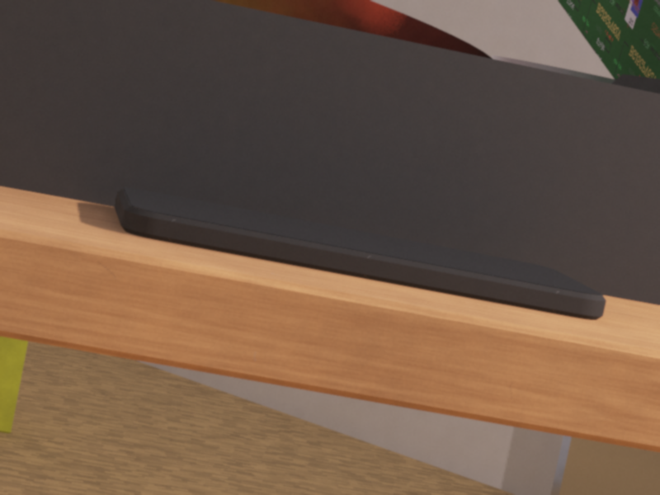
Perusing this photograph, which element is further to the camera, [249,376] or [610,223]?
[610,223]

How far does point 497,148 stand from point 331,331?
0.530ft

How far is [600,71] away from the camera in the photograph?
4015 millimetres

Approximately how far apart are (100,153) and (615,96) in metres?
0.185

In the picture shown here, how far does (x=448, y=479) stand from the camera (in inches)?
161.58

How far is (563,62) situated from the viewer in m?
4.070

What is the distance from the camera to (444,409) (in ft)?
1.792

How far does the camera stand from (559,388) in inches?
21.64

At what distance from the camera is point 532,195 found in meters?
0.682

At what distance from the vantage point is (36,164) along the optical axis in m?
0.644

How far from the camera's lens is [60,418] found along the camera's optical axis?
3923 mm

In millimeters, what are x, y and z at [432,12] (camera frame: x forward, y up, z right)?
(4282, 524, 230)

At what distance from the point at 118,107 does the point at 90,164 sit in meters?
0.021

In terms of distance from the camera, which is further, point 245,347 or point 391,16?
point 391,16

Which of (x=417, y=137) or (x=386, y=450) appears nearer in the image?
(x=417, y=137)

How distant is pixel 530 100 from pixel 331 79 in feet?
0.238

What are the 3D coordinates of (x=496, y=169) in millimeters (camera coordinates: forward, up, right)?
(678, 28, 59)
